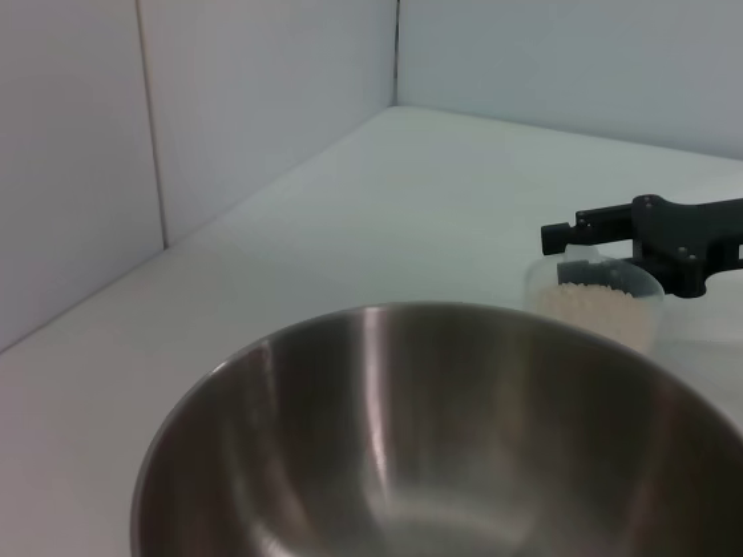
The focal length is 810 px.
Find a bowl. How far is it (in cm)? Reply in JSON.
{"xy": [467, 452], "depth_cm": 38.4}
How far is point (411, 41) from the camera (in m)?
0.876
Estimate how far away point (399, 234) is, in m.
0.636
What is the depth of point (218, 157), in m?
0.636
